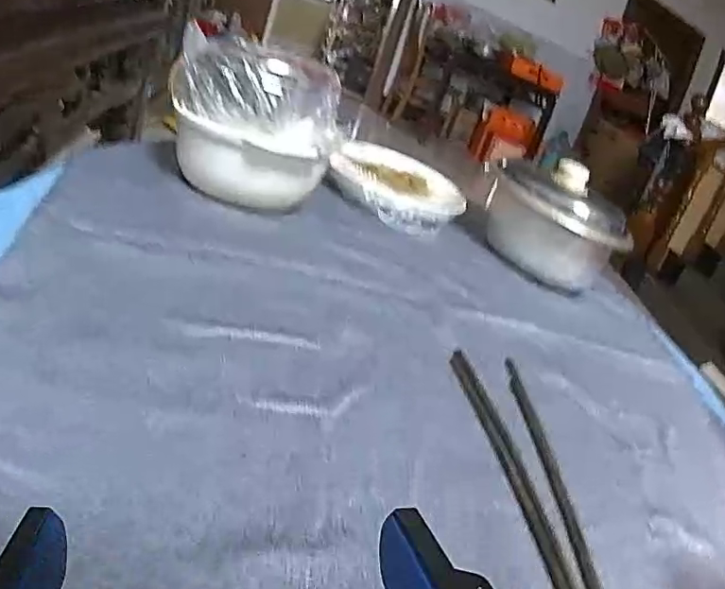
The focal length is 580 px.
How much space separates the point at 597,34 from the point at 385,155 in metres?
4.834

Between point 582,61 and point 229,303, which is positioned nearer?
point 229,303

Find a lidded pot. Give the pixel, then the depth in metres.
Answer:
(551,221), 0.676 metres

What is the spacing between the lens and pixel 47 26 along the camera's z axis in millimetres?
449

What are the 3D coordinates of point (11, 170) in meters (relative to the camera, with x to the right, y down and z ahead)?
(-0.324, -0.129, 0.472)

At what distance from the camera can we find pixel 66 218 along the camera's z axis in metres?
0.444

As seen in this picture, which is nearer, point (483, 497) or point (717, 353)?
point (483, 497)

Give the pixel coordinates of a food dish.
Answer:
(400, 183)

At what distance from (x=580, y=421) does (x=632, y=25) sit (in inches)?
211.73

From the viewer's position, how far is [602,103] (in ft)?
15.993

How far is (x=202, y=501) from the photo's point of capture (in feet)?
0.881

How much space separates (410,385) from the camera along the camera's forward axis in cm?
42.2

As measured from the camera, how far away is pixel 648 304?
117.82 inches

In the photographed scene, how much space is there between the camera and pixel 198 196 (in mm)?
567

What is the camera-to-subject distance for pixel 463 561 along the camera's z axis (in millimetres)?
301

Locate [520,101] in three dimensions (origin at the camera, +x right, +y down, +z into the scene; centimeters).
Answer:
(128.3, -149.5, 425.4)

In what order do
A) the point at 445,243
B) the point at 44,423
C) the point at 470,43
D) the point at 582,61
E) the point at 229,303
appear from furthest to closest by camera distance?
the point at 582,61 > the point at 470,43 > the point at 445,243 > the point at 229,303 > the point at 44,423

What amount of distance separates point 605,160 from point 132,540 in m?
5.252

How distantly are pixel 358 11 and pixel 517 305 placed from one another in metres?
4.781

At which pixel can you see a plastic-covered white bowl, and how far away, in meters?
(253, 155), 0.536 meters
